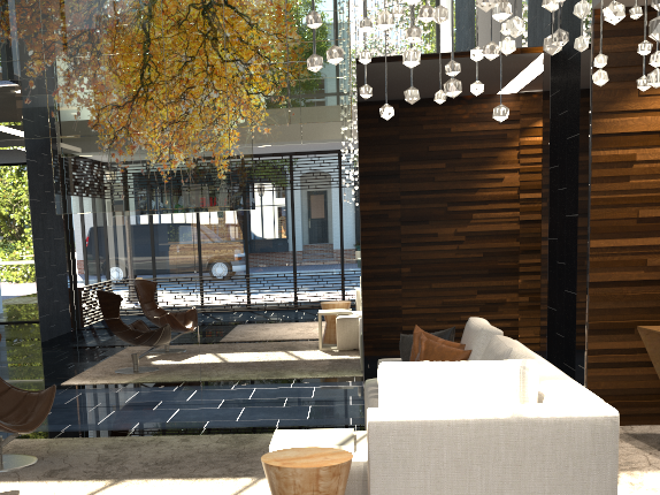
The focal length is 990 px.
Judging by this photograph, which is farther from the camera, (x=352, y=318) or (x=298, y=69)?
(x=352, y=318)

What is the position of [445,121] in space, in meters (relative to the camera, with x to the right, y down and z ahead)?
(1.24, -1.33, 11.32)

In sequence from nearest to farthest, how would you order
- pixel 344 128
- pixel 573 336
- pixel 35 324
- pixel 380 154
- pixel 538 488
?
pixel 538 488 → pixel 573 336 → pixel 344 128 → pixel 380 154 → pixel 35 324

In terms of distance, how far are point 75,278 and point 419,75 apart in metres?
3.66

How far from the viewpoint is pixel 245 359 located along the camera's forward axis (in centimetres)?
849

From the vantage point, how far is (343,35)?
7.50 metres

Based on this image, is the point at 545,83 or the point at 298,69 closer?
the point at 298,69

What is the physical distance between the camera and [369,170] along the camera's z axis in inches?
447

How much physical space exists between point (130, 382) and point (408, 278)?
3.96m

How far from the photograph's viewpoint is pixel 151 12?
296 inches

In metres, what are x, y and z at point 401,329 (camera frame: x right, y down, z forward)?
(0.81, 0.94, 11.39)

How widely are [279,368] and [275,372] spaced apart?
50 millimetres

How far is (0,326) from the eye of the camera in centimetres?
1709

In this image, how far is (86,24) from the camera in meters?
7.54

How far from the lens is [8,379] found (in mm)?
10441

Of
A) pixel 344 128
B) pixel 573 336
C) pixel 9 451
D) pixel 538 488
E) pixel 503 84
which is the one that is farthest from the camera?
pixel 503 84

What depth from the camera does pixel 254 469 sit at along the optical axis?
604cm

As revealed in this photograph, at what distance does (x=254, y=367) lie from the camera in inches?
334

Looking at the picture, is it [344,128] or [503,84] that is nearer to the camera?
[344,128]

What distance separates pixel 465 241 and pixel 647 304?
440cm

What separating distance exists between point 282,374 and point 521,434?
4.52 m

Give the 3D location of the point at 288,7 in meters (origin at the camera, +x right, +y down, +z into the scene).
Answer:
(-0.32, -1.69, 7.51)

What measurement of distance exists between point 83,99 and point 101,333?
206 centimetres
